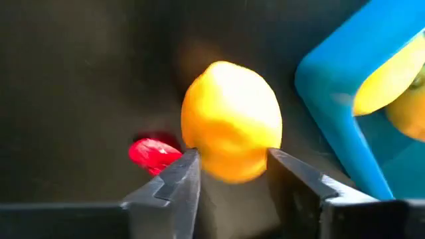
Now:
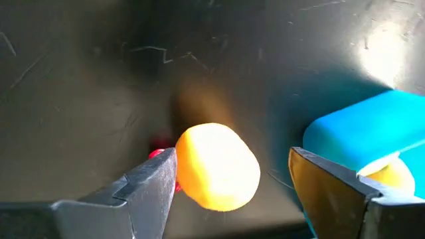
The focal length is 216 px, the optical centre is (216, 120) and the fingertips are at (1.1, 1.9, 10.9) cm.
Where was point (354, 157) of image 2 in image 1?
[346, 83]
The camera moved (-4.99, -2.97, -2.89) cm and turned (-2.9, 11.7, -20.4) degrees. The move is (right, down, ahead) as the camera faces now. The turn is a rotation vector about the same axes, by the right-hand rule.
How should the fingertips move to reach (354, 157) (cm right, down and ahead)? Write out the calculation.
Same point in image 1: (346, 83)
Lens distortion: small
Corrected for the turn = (346, 83) rotated by (2.9, -11.7, 20.4) degrees = (299, 112)
Disparity in x = 299 - 354 = -55 px
Pixels from centre = 299 - 216 = 83 px
Depth = (focal length * move right - pixels from centre * move ahead) / disparity = (216 * (-4.99) - 83 * (-2.89)) / (-55) = (-1077.84 - (-239.87)) / (-55) = -837.97 / (-55) = 15.2 cm
Right of the camera = (x - centre x) * depth / focal length = (354 - 216) * 15.2 / 216 = 9.7 cm
Down from the camera = (y - centre y) * depth / focal length = (157 - 120) * 15.2 / 216 = 2.6 cm
From the fingertips = (right, down, depth) - fingertips = (9.7, 2.6, 15.2) - (1.1, 1.9, 10.9) = (8.6, 0.7, 4.3) cm
Is that point where the fingertips would close? no
